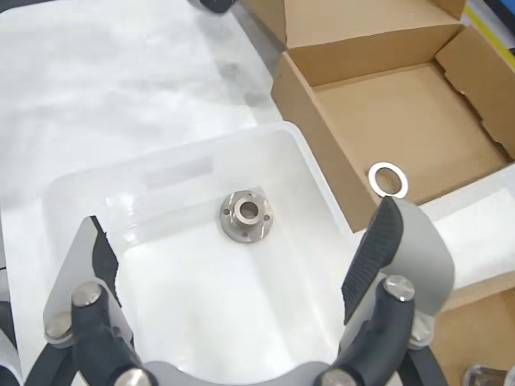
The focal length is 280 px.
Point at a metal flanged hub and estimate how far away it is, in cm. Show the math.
Pixel: (245, 216)
Edges: (219, 216), (272, 216)
Apparent size = 272 - 219 = 53 px
Real size ~ 5.6 cm
Distance = focal length * real size / apparent size = 280 * 5.6 / 53 = 29.6 cm
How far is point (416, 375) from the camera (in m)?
0.067
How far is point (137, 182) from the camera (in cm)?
28.4
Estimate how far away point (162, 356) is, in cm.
23.7
